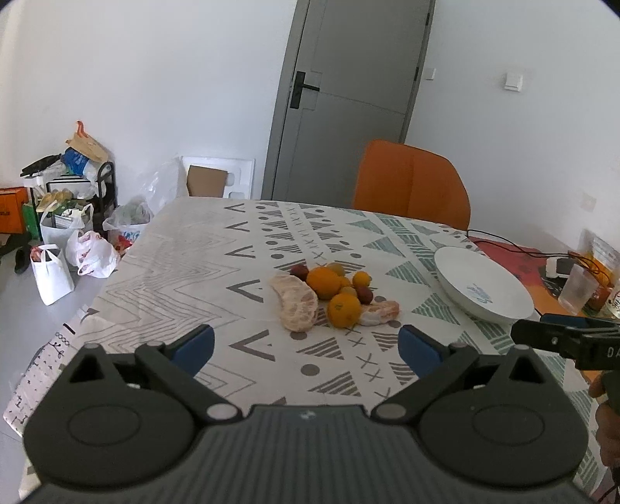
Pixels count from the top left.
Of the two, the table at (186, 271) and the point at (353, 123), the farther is the point at (353, 123).
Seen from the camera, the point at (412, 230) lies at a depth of 0.626 m.
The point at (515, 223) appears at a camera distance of 0.951 m.
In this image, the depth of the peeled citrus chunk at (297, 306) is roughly 0.318 m.
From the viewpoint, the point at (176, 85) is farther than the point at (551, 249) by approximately 0.568 m.
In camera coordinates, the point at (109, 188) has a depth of 1.475 m.
